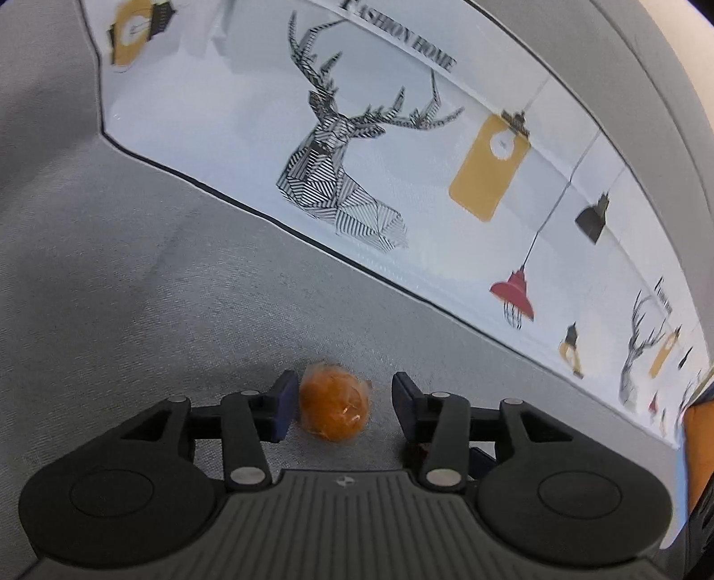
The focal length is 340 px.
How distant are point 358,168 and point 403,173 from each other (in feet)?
0.15

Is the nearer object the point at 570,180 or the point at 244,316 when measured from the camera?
the point at 244,316

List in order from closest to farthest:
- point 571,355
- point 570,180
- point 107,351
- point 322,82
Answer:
point 107,351 < point 322,82 < point 570,180 < point 571,355

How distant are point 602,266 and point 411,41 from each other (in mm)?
380

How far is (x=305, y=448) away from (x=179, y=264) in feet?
0.43

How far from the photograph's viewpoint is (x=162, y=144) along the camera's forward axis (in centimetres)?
20.9

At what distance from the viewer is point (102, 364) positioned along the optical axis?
12.9 centimetres

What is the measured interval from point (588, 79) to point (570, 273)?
0.25 metres

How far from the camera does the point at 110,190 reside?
0.556 ft

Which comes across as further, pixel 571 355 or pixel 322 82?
pixel 571 355

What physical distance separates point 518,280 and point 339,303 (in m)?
0.24

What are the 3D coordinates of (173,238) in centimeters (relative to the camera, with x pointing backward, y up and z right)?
(-18.6, 3.3, -11.5)

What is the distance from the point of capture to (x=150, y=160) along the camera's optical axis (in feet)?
0.65

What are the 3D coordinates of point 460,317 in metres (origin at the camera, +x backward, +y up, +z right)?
(-0.299, -0.025, 0.096)

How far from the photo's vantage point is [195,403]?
15.0 cm

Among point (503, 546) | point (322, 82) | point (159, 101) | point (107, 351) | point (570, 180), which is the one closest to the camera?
point (503, 546)

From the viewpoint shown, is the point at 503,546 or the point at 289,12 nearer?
the point at 503,546

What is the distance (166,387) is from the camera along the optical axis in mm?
145

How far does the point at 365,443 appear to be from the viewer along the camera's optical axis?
19.3cm

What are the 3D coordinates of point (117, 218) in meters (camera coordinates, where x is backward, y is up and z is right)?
(-0.167, 0.046, -0.150)

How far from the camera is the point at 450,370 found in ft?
0.85

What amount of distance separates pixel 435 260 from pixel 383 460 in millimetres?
193

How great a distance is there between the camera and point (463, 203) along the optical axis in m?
0.33
